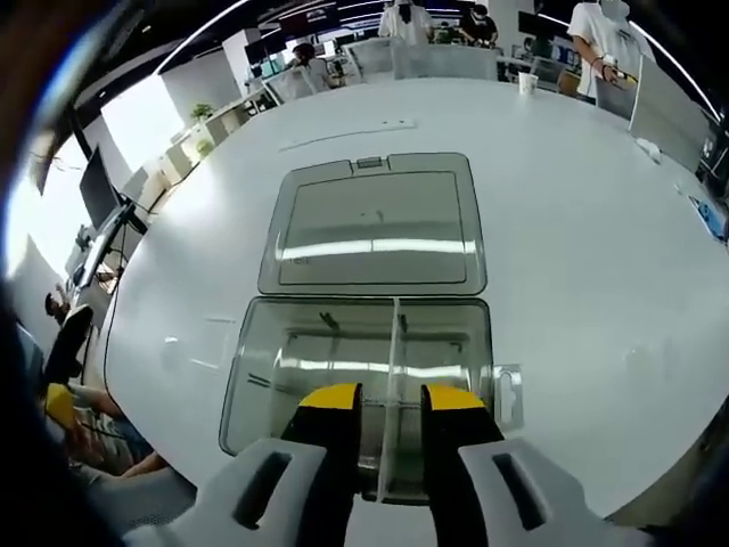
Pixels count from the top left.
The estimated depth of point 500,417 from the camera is 0.094 m.
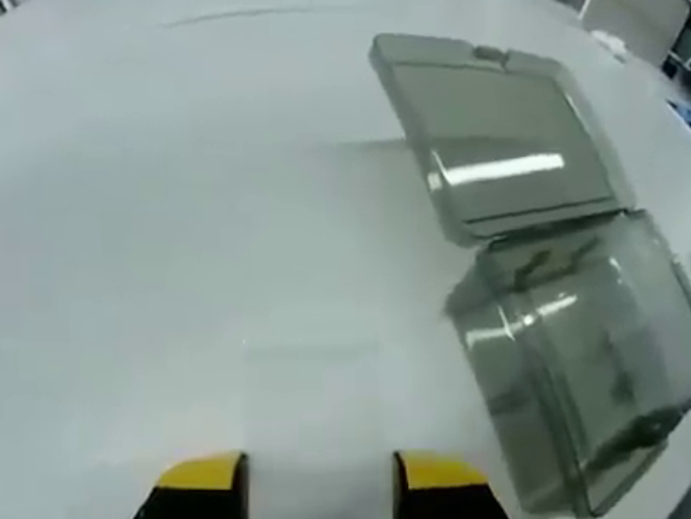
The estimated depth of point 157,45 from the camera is 0.289 m.
